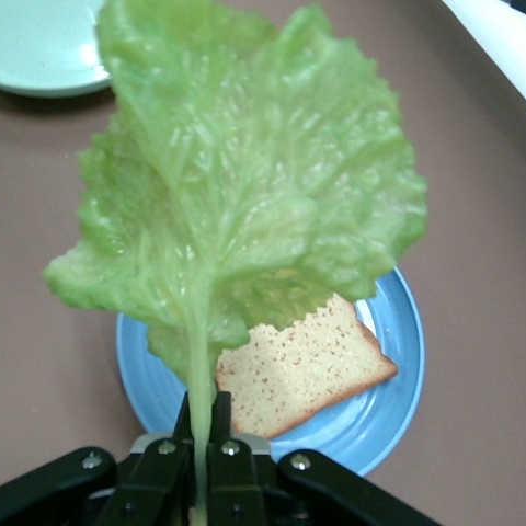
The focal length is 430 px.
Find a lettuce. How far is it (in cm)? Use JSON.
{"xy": [255, 189], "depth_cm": 11.3}
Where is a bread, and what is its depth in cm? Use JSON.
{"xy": [299, 369], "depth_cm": 26.4}
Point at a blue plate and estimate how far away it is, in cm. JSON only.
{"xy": [356, 432], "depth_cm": 26.7}
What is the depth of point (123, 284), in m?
0.124
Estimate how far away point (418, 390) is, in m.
0.266
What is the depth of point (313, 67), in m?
0.110
